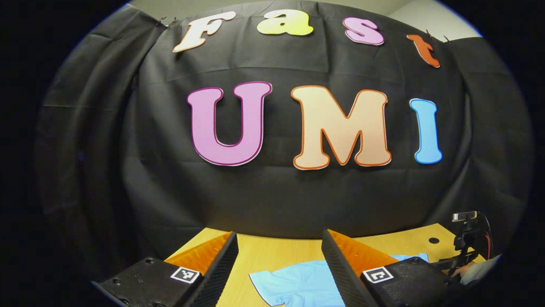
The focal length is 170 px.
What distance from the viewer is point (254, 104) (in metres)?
0.514

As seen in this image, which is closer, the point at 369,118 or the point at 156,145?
the point at 369,118

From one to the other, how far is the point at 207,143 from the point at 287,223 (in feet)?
1.395

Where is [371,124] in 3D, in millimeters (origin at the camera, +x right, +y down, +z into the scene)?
(320, -113, 476)

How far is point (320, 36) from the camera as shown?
1.669 feet

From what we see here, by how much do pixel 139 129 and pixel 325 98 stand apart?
777 mm

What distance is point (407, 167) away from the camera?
17.83 inches

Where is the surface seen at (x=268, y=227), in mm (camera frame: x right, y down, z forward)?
(-18, 300, 559)

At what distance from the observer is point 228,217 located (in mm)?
578

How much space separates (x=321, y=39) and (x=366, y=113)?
39.0 cm

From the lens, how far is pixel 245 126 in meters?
0.529

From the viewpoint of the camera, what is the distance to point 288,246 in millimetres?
496

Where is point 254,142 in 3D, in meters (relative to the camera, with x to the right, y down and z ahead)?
(-0.057, -0.041, 0.527)

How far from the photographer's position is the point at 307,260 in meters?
0.411

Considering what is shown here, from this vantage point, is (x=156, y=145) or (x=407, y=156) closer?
(x=407, y=156)

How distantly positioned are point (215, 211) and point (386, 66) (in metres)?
0.926

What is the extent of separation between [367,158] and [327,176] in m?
0.149

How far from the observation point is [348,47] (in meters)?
0.495

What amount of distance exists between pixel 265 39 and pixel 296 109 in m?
0.379

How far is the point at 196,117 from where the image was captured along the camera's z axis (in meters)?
0.561

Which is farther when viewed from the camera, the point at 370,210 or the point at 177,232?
the point at 177,232
